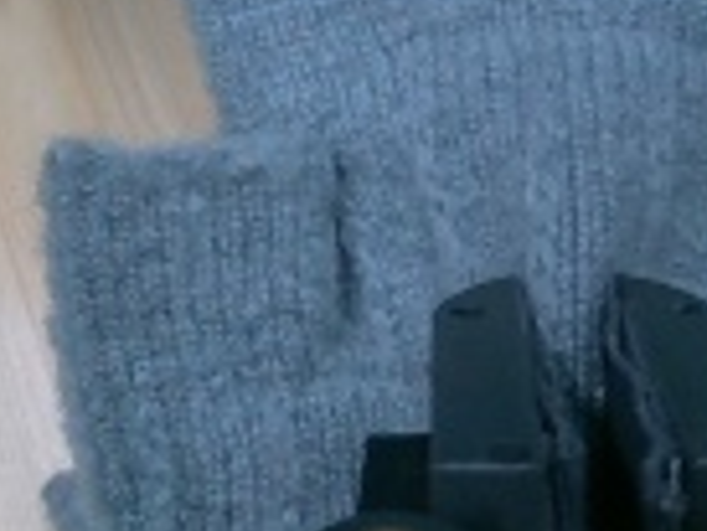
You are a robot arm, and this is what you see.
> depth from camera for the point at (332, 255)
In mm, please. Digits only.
119
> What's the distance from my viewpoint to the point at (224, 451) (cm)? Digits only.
11.8
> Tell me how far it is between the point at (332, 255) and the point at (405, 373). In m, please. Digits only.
0.015
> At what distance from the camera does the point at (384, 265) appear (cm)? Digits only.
12.2
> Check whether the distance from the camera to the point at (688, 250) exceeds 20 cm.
nope
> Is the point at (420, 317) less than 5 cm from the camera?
nope
